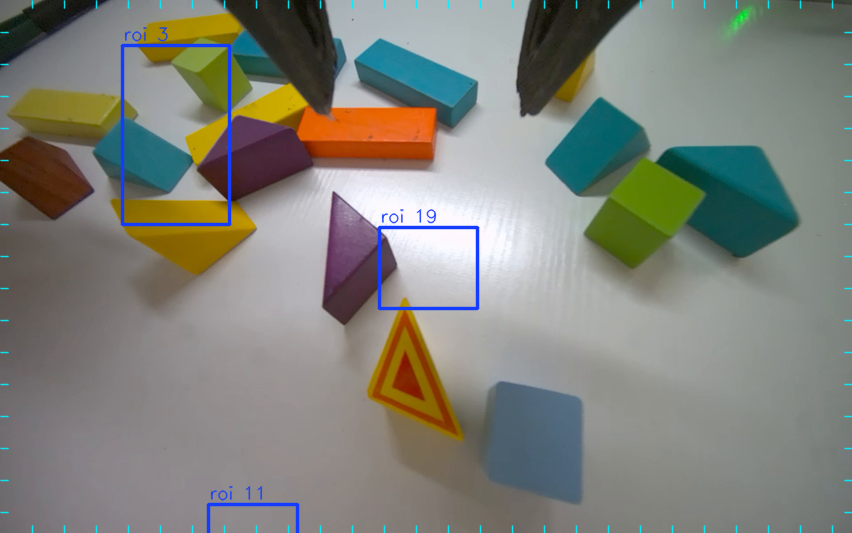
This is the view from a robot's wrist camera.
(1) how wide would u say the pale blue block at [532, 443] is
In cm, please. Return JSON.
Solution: {"answer_cm": 3.2}
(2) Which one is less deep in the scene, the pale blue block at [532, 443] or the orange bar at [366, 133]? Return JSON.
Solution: {"answer": "pale blue block"}
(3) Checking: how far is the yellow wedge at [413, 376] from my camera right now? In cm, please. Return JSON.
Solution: {"answer_cm": 11.3}
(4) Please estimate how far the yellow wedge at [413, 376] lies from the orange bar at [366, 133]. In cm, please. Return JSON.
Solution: {"answer_cm": 14.2}
